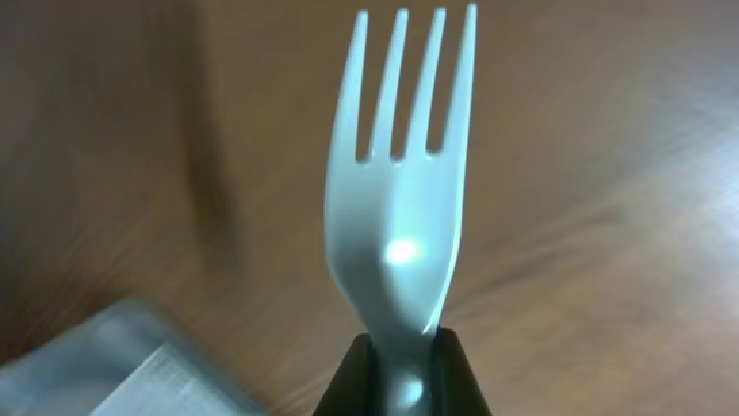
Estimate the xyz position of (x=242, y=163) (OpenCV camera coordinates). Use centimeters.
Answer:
(-7.2, -2.6, 25.5)

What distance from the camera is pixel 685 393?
247 millimetres

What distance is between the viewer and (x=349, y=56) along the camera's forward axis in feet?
0.727

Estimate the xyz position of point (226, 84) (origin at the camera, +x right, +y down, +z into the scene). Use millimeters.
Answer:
(-78, -67, 241)

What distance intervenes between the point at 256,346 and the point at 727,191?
0.934 ft

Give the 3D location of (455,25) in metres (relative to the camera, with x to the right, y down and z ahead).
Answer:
(0.042, -0.088, 0.207)

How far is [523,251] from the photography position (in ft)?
0.780

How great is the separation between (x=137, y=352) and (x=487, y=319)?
0.209m

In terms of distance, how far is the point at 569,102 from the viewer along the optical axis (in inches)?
8.18

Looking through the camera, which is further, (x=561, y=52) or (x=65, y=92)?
(x=65, y=92)

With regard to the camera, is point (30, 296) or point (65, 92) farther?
point (30, 296)

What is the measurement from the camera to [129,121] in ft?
0.855

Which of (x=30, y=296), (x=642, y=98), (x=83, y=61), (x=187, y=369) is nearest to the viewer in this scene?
(x=642, y=98)

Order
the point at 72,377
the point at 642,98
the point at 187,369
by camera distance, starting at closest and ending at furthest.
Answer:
1. the point at 642,98
2. the point at 72,377
3. the point at 187,369

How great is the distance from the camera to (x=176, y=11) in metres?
0.233

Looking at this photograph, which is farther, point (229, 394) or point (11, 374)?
point (229, 394)

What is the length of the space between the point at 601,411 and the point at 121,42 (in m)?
0.352

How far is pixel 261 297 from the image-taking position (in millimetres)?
283

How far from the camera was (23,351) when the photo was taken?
13.55 inches

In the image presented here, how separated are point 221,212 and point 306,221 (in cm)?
5.4

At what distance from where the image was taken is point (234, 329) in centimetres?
29.7

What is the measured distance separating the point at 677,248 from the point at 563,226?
0.192 ft

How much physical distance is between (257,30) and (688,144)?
0.222 metres
